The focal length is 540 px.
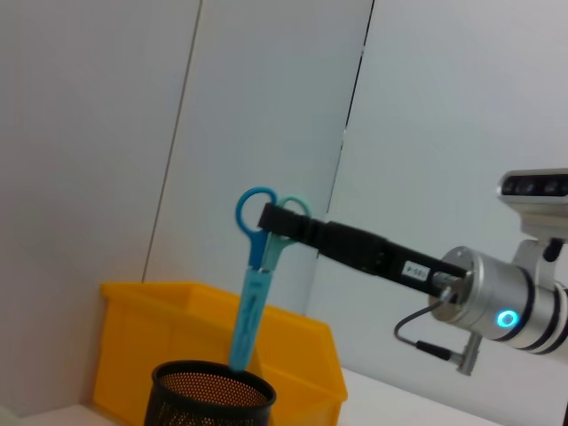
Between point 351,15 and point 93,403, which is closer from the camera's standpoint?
point 93,403

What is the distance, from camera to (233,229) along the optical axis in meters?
0.686

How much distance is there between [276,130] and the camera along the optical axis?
71.9 cm

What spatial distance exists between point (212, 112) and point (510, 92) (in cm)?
44.5

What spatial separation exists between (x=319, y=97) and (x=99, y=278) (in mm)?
432

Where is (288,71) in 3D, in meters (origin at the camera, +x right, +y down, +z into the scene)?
(0.015, -0.190, 0.714)

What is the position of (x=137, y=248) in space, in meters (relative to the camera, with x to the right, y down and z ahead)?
(-0.142, 0.034, 0.549)

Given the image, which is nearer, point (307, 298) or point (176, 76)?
point (176, 76)

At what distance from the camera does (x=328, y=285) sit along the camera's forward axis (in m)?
0.890

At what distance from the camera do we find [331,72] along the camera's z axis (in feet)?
2.668

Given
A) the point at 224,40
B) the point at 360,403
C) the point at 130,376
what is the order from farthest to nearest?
the point at 360,403, the point at 224,40, the point at 130,376

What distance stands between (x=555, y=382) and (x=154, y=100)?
2.068ft

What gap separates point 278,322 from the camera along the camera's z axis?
0.563m

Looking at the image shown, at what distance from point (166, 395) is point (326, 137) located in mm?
583

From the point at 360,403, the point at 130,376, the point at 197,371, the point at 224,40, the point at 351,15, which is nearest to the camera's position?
the point at 197,371

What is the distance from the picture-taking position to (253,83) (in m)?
0.656

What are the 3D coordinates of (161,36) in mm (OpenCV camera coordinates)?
(-110, -170, 519)

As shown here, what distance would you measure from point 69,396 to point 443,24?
2.344 feet

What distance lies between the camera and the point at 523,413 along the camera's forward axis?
0.747 meters

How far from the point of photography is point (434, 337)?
0.809 m

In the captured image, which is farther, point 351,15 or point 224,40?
point 351,15

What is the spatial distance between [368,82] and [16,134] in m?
0.596

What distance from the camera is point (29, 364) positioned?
470mm
